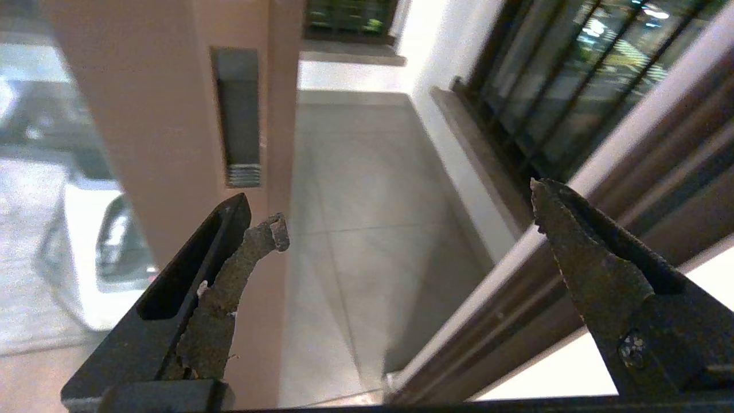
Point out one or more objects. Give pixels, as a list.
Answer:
- slot handle [238, 114]
- dark railing [562, 74]
- balcony floor [367, 201]

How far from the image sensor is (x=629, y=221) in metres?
0.381
